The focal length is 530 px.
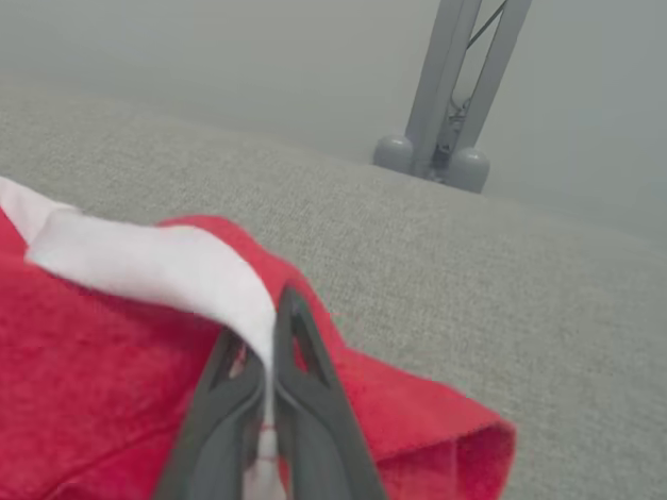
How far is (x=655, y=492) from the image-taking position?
14.4 cm

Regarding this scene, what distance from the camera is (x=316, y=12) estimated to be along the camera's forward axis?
0.503 metres

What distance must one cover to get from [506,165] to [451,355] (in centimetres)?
43.3

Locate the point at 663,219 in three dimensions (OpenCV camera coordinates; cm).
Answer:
(31.6, -2.9, 55.0)

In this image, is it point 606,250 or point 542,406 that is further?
point 606,250

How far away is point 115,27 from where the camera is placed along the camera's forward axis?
0.560 meters

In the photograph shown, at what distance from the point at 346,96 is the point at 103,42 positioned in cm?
28.7

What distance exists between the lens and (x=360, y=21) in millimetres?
500

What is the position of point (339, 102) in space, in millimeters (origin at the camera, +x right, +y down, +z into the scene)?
(5, -153, 555)

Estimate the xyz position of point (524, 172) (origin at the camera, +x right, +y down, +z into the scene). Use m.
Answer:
(0.190, -0.078, 0.561)

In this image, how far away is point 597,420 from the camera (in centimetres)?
15.9

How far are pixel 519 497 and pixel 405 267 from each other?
0.282 ft

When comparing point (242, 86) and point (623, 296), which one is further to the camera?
point (242, 86)

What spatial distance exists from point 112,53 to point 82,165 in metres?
0.438

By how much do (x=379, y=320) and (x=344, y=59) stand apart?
409mm

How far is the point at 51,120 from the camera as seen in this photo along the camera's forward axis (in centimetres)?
24.5

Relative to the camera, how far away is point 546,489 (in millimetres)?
138

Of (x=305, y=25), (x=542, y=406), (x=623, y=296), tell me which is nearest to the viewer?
(x=542, y=406)

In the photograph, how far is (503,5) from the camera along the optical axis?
471mm

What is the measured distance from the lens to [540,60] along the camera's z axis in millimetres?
493

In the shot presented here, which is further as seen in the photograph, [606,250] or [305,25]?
[305,25]

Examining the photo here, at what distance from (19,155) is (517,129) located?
454mm

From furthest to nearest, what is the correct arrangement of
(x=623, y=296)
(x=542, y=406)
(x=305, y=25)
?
(x=305, y=25) > (x=623, y=296) > (x=542, y=406)
